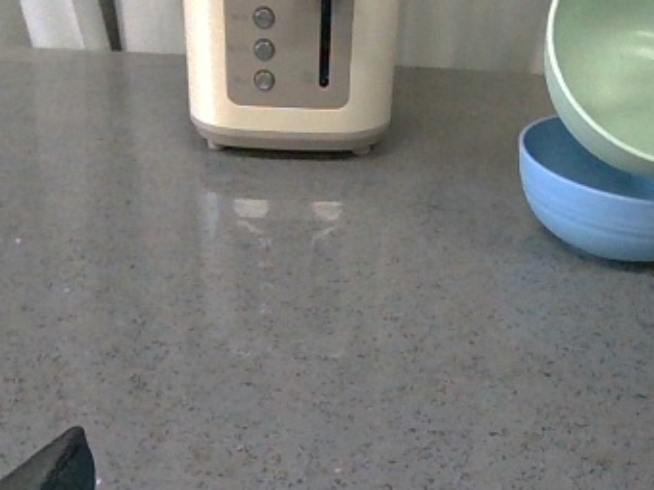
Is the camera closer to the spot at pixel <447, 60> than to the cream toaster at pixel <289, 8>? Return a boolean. False
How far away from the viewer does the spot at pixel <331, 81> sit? 53.2 cm.
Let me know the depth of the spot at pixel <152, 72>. 75.3 cm.
